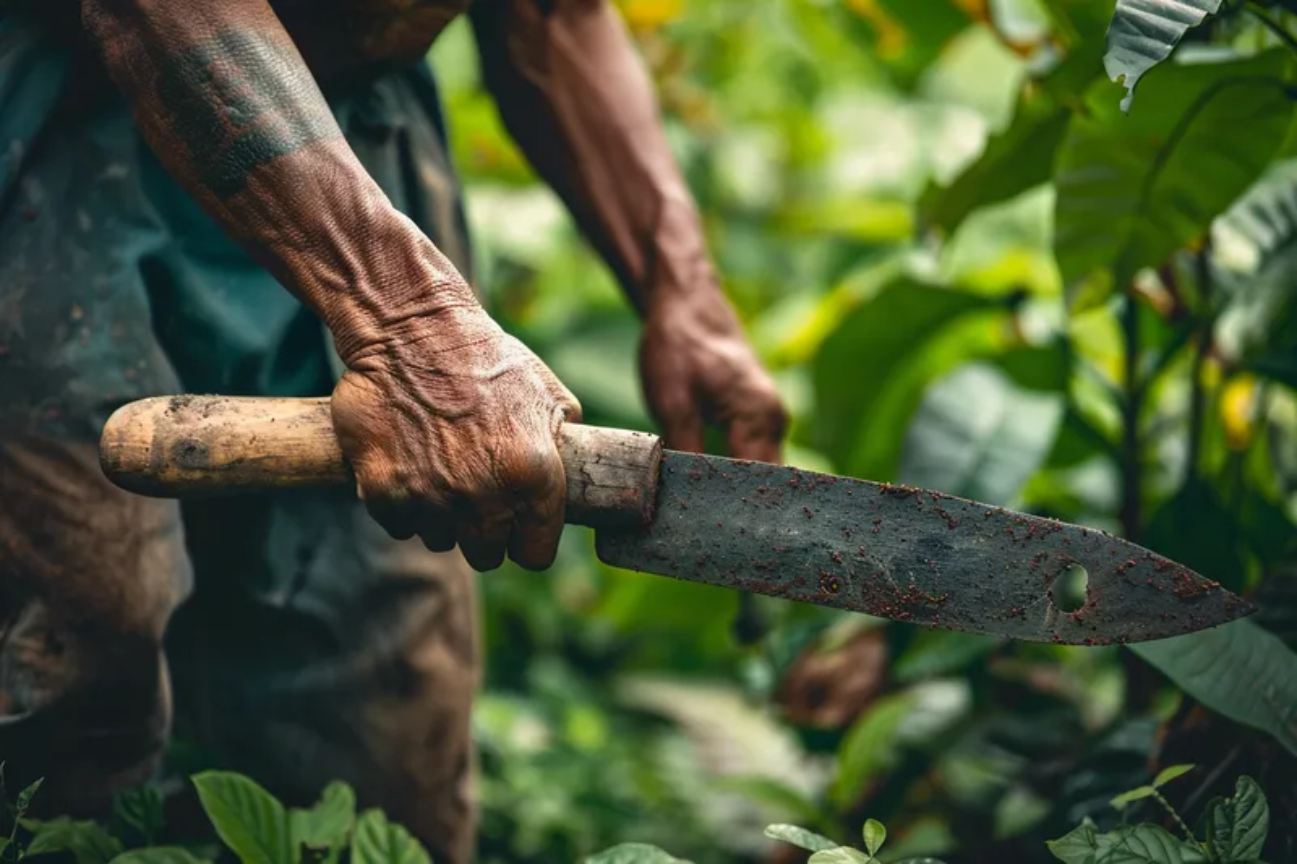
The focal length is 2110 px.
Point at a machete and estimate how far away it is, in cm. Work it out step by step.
Position in the image: (733, 526)
Opposite edges: (109, 420), (1244, 607)
Size in the image = √((1244 − 109)² + (607 − 420)²) = 1150 px
Actual size ≈ 48.1 cm
Depth = focal length × actual size / size in the image = 2110 × 48.1 / 1150 = 88.3 cm
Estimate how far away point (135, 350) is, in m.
0.937
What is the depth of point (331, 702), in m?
1.052
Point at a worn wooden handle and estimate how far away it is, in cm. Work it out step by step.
Position in the image: (318, 459)
Opposite edges: (104, 440), (654, 474)
Size in the image = √((654 − 104)² + (474 − 440)²) = 551 px
Actual size ≈ 23.0 cm
Depth = focal length × actual size / size in the image = 2110 × 23.0 / 551 = 88.1 cm
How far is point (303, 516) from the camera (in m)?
1.038
